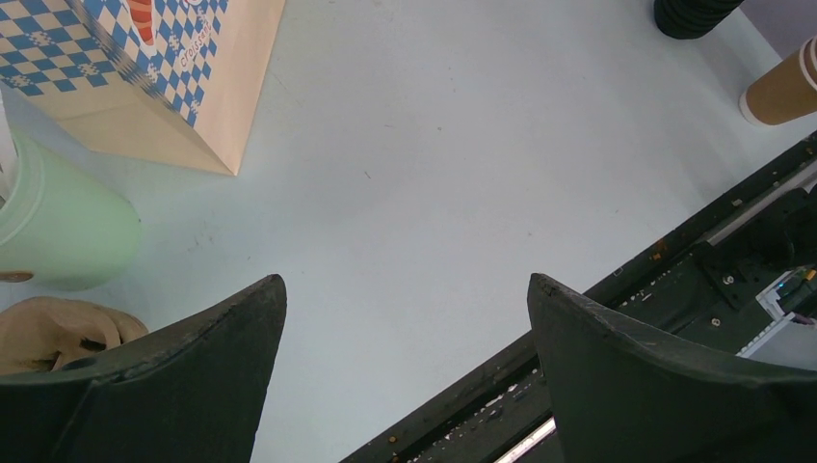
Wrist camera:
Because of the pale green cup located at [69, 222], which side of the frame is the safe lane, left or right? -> right
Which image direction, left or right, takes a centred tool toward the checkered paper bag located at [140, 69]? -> left
